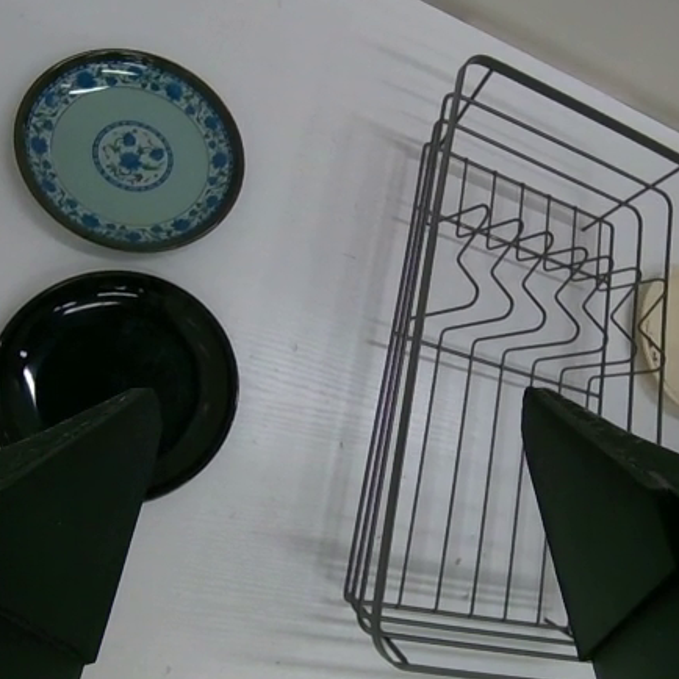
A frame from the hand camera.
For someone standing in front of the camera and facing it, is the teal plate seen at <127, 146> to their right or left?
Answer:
right
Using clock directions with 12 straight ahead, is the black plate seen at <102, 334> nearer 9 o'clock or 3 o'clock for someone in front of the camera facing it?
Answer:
3 o'clock
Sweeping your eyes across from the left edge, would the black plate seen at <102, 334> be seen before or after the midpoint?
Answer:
before
